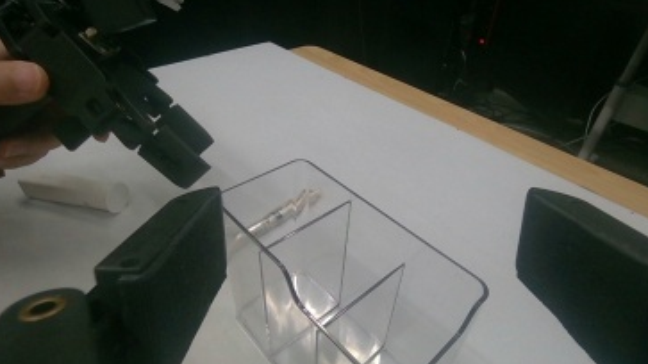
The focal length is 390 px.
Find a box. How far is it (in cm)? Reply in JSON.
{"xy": [357, 304], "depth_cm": 18.2}
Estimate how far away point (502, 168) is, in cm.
41.9
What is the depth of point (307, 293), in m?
0.266
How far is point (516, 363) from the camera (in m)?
0.244
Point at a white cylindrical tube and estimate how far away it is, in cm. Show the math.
Pixel: (65, 188)
Edge pixels: (18, 183), (127, 199)
Span in pixels = sqrt((127 - 18)^2 + (199 - 183)^2) = 110 px
Real span ≈ 9.3 cm
Distance = focal length * real span / span in pixels = 390 * 9.3 / 110 = 33.0 cm
